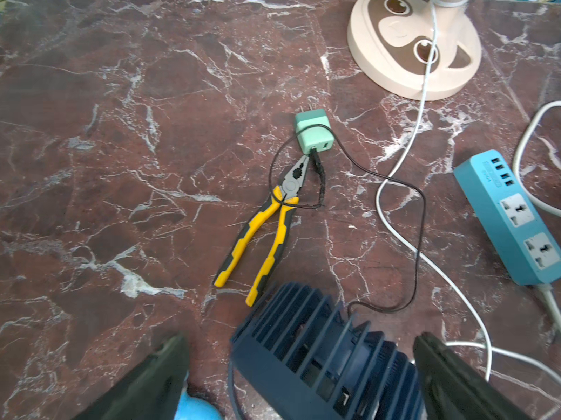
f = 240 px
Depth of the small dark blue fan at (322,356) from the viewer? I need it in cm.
13.4 centimeters from the camera.
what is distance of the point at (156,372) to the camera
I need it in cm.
Around 7.8 centimeters.
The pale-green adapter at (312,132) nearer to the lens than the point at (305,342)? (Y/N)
N.
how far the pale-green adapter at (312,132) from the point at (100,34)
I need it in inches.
They're about 13.5 inches apart.
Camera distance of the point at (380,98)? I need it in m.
Maybe 0.345 meters.
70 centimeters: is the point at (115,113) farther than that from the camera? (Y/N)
N.
